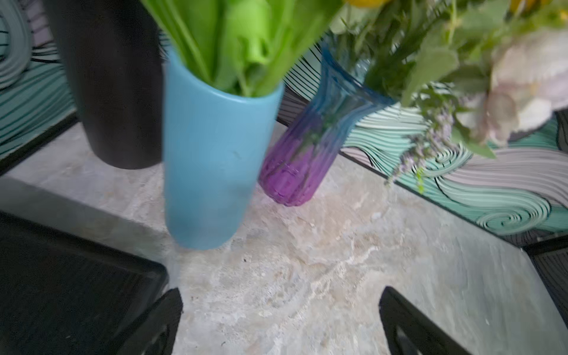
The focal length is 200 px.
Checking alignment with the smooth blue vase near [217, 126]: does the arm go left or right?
Horizontally, the smooth blue vase near [217, 126] is offset from the gripper to the left.
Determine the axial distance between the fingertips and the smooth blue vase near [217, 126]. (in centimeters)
Along the gripper's pointing direction, the smooth blue vase near [217, 126] lies ahead of the fingertips by 5.6 cm.
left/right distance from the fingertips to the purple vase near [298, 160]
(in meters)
The off-center distance of the purple vase near [298, 160] from the gripper centerline is 0.027 m to the right.
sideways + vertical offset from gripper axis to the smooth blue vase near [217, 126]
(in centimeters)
To center the smooth blue vase near [217, 126] on the tool axis, the gripper moves 3.7 cm to the left and 6.2 cm up.
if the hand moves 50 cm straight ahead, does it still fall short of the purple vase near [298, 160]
No
